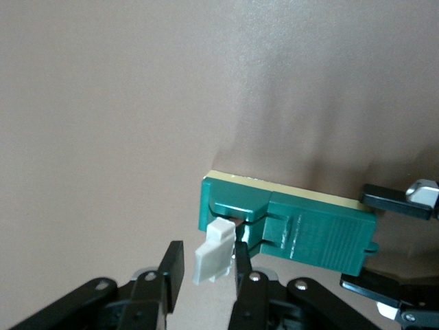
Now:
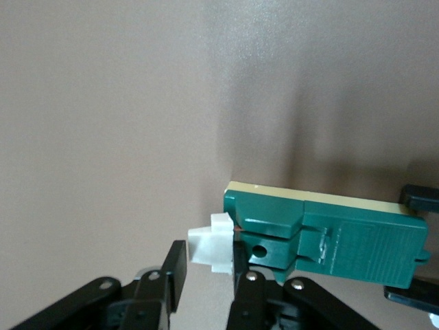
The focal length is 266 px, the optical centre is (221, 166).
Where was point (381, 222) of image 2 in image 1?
[336, 214]
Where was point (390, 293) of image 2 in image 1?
[344, 282]
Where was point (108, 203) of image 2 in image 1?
[102, 183]
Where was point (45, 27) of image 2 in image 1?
[56, 20]
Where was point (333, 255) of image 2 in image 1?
[293, 241]
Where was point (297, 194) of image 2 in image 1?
[268, 186]
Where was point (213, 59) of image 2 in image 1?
[201, 59]
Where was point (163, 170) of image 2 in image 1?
[152, 157]
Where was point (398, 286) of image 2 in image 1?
[350, 273]
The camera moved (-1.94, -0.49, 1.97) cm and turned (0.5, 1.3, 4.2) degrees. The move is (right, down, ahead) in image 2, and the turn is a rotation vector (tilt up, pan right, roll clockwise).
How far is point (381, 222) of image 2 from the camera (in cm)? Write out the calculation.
Match in image 1: (336, 214)
Lens distortion: small
Corrected for the turn = (336, 214) rotated by (-0.5, -1.3, -4.2) degrees = (332, 208)
Shift in x = 332 − 381 = -49 px
Pixels from centre = 332 − 221 = 111 px
Depth = (focal length × move right − pixels from centre × move ahead) / shift = (266 × (-1.94) − 111 × 1.97) / (-49) = (-516.04 − 218.67) / (-49) = -734.71 / (-49) = 15.0 cm
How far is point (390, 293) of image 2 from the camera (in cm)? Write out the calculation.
Match in image 1: (344, 282)
Lens distortion: small
Corrected for the turn = (344, 282) rotated by (-0.5, -1.3, -4.2) degrees = (345, 274)
Shift in x = 345 − 390 = -45 px
Pixels from centre = 345 − 221 = 124 px
Depth = (focal length × move right − pixels from centre × move ahead) / shift = (266 × (-1.94) − 124 × 1.97) / (-45) = (-516.04 − 244.28) / (-45) = -760.32 / (-45) = 16.9 cm
